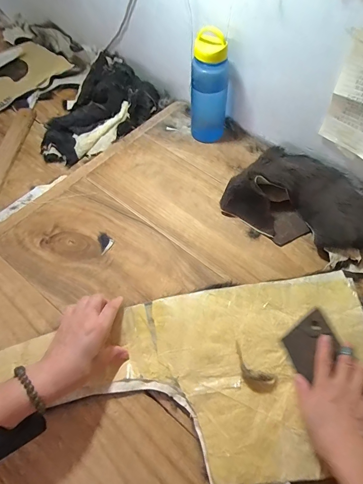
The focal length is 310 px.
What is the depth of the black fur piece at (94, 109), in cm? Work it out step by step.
Edges: (124, 61), (46, 162)
True size ≈ 33.2 cm
Size in the image = sqrt((124 - 46)^2 + (162 - 61)^2) = 128 px
Depth = focal length * true size / size in the image = 310 * 33.2 / 128 = 80.4 cm
